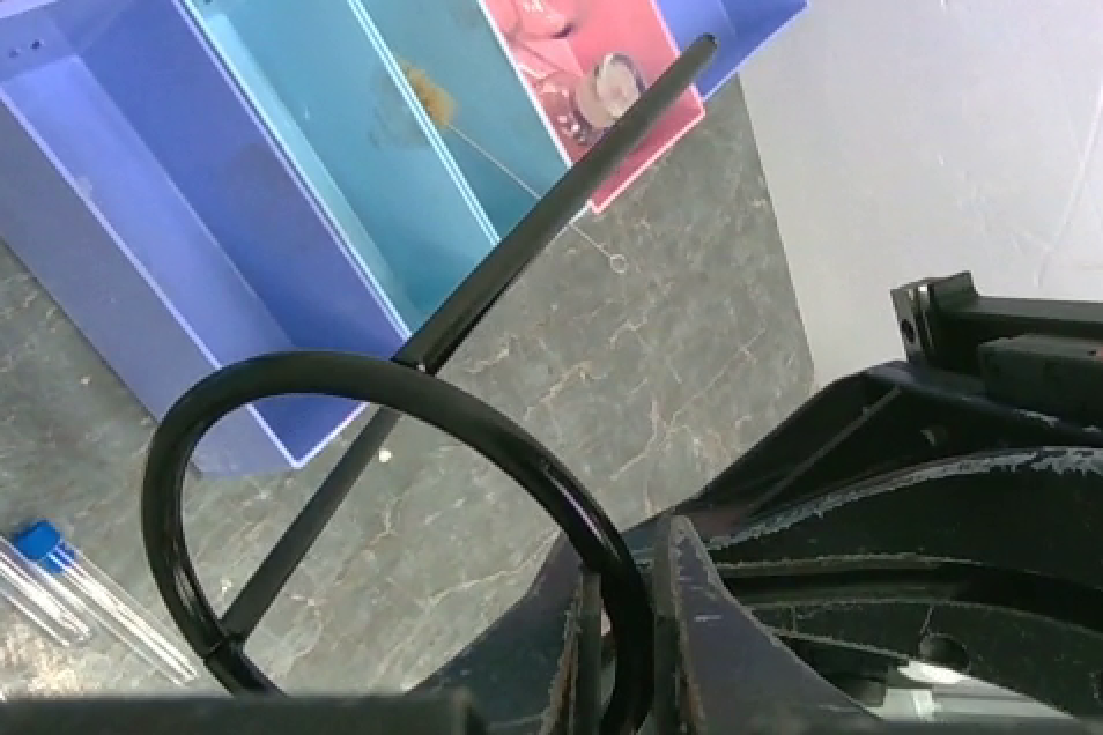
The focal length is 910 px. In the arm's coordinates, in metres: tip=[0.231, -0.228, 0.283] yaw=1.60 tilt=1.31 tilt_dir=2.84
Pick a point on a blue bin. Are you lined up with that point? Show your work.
Blue bin: at (77, 107)
Where the gripper would land if lowered straight down: (40, 611)
Gap right in the image ≈ -0.020 m (as if seen from straight overhead; perspective puts the point's pixel right of the landing spot)
Gap up in the image ≈ 0.189 m
Image right, in the arm's axes = (cos(yaw), sin(yaw)) = (cos(1.60), sin(1.60)) = (-0.029, 1.000)
Image up, in the arm's axes = (-sin(yaw), cos(yaw)) = (-1.000, -0.029)
Move = gap right × image right + gap up × image up = -0.020 × (-0.029, 1.000) + 0.189 × (-1.000, -0.029) = (-0.188, -0.025) m
New position = tip + move = (0.231, -0.228) + (-0.188, -0.025) = (0.043, -0.253) m
Length of the move = √((-0.188)² + (-0.025)²) = 0.190 m
Lined up (within 0.02 m)? 0.190 ≥ 0.02, so no
